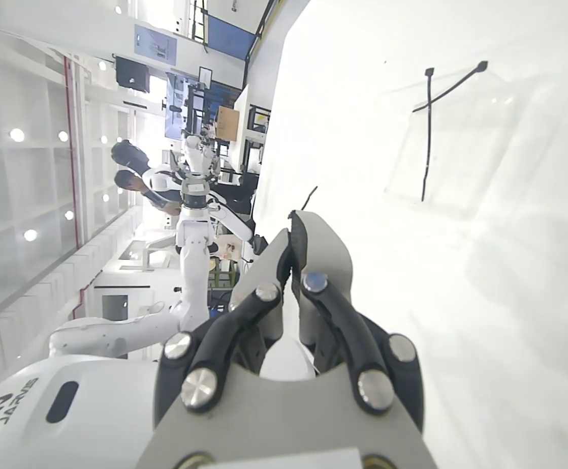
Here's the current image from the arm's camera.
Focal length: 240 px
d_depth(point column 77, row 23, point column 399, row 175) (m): 3.18
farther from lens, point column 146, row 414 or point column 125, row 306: point column 125, row 306
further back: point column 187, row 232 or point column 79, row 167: point column 79, row 167
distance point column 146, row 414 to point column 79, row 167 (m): 5.99
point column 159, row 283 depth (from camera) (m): 5.25
